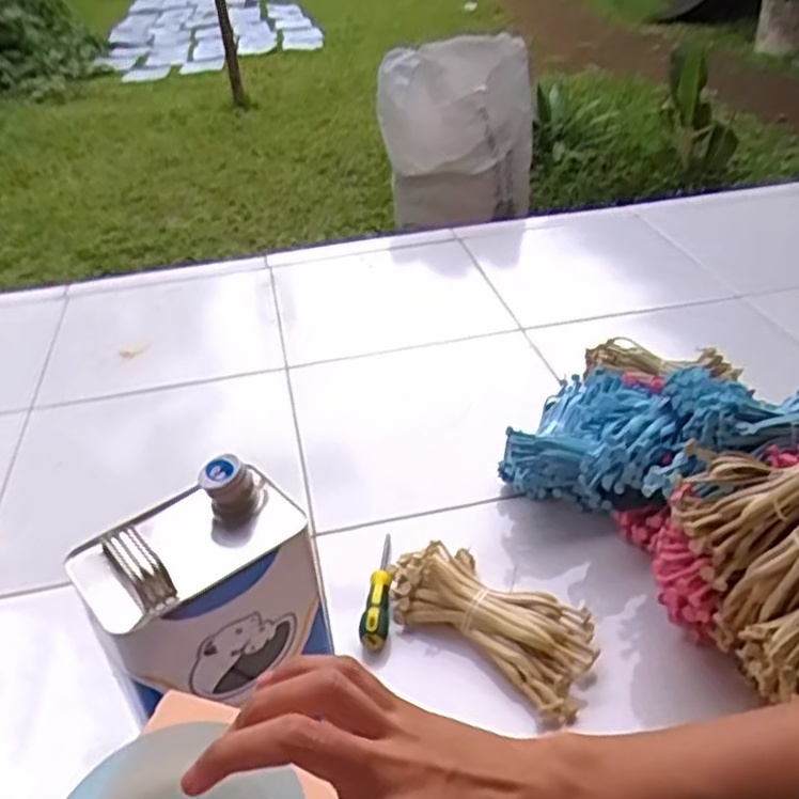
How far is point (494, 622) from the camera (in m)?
0.772
